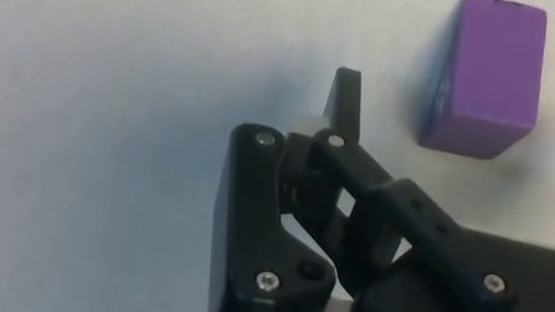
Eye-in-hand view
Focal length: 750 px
> What's the physical length of the block?
a: 1.7cm
b: 5.7cm
c: 3.1cm
d: 10.5cm
b
